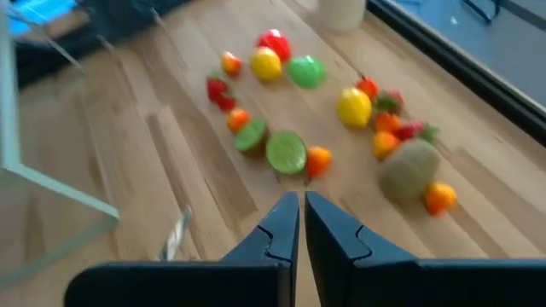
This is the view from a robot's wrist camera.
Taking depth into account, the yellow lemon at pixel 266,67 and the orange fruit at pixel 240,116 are 8.6 centimetres apart.
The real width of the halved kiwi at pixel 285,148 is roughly 4.8 centimetres.
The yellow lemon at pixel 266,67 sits 40.1 centimetres from the camera.
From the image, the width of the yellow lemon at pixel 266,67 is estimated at 4.4 centimetres.
